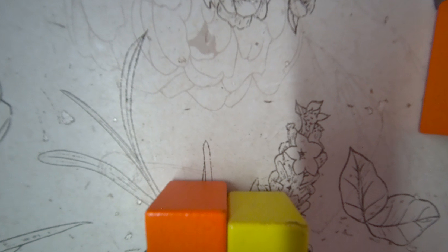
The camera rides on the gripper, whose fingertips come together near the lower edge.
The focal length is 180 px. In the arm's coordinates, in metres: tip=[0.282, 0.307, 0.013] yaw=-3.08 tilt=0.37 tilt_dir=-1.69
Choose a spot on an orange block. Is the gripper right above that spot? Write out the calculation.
Orange block: pixel (187, 243)
Going straight down, the gripper lands at: (226, 245)
Offset right in the image ≈ -0.016 m
Offset up in the image ≈ 0.018 m
Image right, in the arm's axes = (cos(yaw), sin(yaw)) = (cos(-3.08), sin(-3.08)) = (-0.998, -0.062)
Image up, in the arm's axes = (-sin(yaw), cos(yaw)) = (0.062, -0.998)
Move = offset right * image right + offset up * image up = -0.016 * (-0.998, -0.062) + 0.018 * (0.062, -0.998) = (0.017, -0.017) m
New position = tip + move = (0.282, 0.307) + (0.017, -0.017) = (0.299, 0.290) m
Distance to move = sqrt(0.017^2 + (-0.017)^2) = 0.024 m
Lined up (within 0.02 m)? 0.024 >= 0.02, so no
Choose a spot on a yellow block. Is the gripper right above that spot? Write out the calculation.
Yellow block: pixel (266, 249)
Going straight down, the gripper lands at: (226, 245)
Offset right in the image ≈ 0.013 m
Offset up in the image ≈ 0.015 m (measured in the arm's xy plane; from this camera angle, the point appears below the landing spot)
Image right, in the arm's axes = (cos(yaw), sin(yaw)) = (cos(-3.08), sin(-3.08)) = (-0.998, -0.062)
Image up, in the arm's axes = (-sin(yaw), cos(yaw)) = (0.062, -0.998)
Move = offset right * image right + offset up * image up = 0.013 * (-0.998, -0.062) + 0.015 * (0.062, -0.998) = (-0.012, -0.016) m
New position = tip + move = (0.282, 0.307) + (-0.012, -0.016) = (0.270, 0.291) m
Distance to move = sqrt((-0.012)^2 + (-0.016)^2) = 0.02000 m
Lined up (within 0.02 m)? 0.02000 >= 0.02, so no
